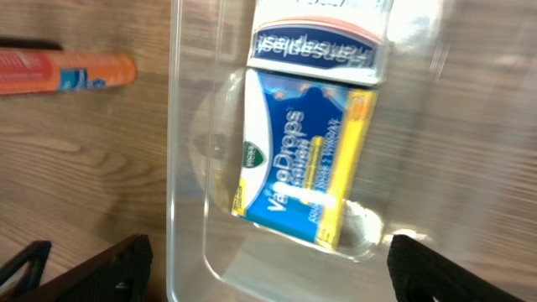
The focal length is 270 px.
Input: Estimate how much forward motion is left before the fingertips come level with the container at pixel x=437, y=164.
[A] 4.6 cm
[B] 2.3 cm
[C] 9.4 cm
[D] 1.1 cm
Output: [C] 9.4 cm
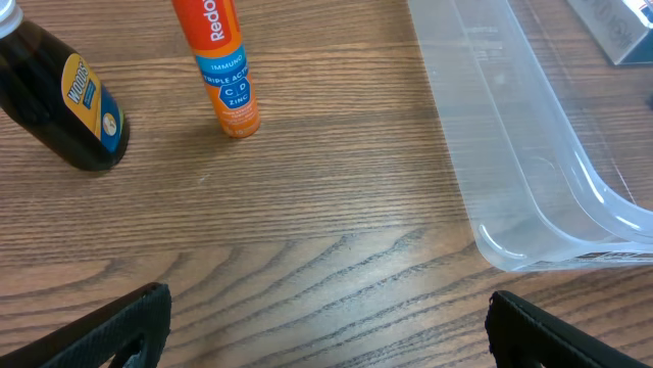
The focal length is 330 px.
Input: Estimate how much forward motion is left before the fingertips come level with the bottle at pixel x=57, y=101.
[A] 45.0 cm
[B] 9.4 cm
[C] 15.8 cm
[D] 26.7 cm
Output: [B] 9.4 cm
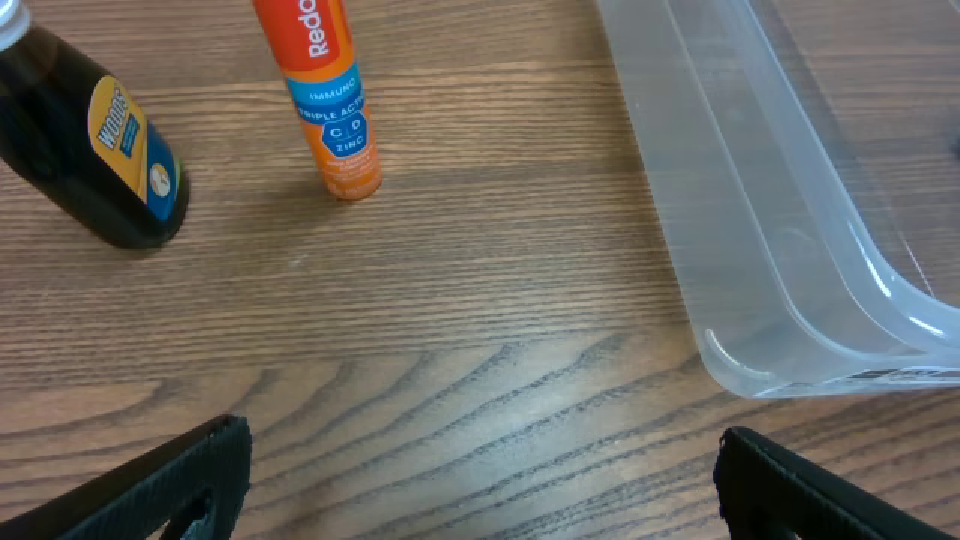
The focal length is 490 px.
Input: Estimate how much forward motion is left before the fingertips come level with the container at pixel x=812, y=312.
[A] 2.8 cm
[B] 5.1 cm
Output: [B] 5.1 cm
